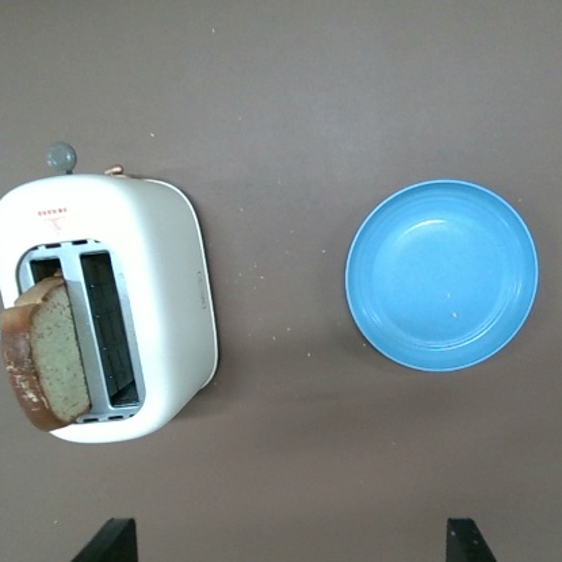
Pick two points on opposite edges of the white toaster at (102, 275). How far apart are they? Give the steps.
Real size ≈ 21.4 cm
Edge pixels: (86, 175), (129, 437)
Apparent size = √((129 - 86)² + (437 - 175)²) = 266 px
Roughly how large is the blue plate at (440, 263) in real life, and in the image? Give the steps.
Real size ≈ 19.8 cm
Edge pixels: (441, 180), (441, 370)
Apparent size = 370 - 180 = 190 px
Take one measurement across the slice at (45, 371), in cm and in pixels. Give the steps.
Real size ≈ 10.3 cm
Edge pixels: (28, 291), (57, 427)
Apparent size = √((57 - 28)² + (427 - 291)²) = 139 px
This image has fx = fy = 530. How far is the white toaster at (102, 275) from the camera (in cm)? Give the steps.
Depth = focal length × real size / apparent size = 530 × 21.4 / 266 = 42.6 cm
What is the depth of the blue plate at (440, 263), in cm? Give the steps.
Depth = focal length × real size / apparent size = 530 × 19.8 / 190 = 55.2 cm
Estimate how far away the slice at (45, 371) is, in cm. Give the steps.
Depth = focal length × real size / apparent size = 530 × 10.3 / 139 = 39.3 cm
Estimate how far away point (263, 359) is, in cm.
59.2
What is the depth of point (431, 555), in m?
0.64
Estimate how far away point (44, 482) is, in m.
0.63
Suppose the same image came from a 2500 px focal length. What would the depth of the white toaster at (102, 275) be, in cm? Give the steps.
Depth = focal length × real size / apparent size = 2500 × 21.4 / 266 = 201.1 cm
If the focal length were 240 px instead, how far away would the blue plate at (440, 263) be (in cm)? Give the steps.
Depth = focal length × real size / apparent size = 240 × 19.8 / 190 = 25.0 cm
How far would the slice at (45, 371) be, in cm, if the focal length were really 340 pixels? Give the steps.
Depth = focal length × real size / apparent size = 340 × 10.3 / 139 = 25.2 cm
